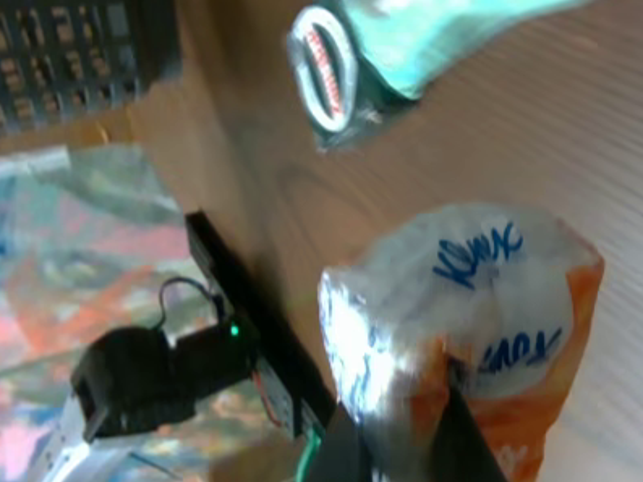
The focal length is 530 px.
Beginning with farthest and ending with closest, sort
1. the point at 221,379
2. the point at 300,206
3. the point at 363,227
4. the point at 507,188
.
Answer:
the point at 221,379
the point at 300,206
the point at 363,227
the point at 507,188

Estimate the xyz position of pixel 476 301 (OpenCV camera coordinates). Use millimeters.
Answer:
(24, 9, 80)

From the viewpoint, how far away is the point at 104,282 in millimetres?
1097

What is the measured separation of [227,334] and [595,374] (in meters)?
0.392

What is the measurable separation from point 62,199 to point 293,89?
30.08 inches

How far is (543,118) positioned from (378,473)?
0.136 meters

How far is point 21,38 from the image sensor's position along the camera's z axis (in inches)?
17.84

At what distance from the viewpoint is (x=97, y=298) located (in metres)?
1.114

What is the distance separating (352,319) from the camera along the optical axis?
0.271ft

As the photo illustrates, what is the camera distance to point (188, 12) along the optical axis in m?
0.471

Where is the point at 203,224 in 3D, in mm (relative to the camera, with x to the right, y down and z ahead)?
(-136, -20, 642)

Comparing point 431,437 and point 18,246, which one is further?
point 18,246

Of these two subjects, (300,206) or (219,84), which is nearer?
(300,206)

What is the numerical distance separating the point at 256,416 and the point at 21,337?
0.749 m

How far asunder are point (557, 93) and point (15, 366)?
120.2cm

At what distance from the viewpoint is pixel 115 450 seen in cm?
49.0

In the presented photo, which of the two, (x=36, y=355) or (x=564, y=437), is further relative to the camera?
(x=36, y=355)

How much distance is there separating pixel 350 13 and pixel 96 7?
0.358 meters

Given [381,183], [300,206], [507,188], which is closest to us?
[507,188]

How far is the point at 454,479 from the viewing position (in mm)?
63

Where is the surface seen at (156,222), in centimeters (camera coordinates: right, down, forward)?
(-31.7, -3.6, 107.3)

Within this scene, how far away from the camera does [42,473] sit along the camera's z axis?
1.662 ft

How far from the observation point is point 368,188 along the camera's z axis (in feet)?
0.941
